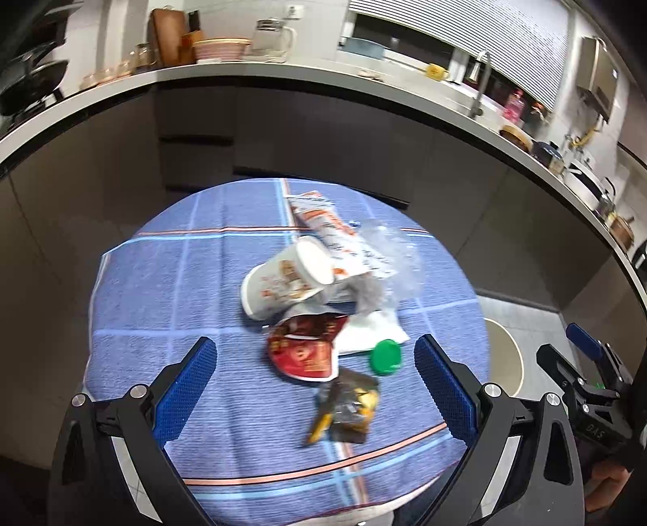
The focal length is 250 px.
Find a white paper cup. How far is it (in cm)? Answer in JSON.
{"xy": [299, 271], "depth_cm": 21.8}
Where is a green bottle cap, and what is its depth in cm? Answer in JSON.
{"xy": [387, 355], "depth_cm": 24.8}
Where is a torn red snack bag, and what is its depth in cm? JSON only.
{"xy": [299, 344], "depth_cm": 23.3}
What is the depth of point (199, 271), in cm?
28.9
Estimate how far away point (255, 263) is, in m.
0.316
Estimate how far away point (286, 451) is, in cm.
17.2
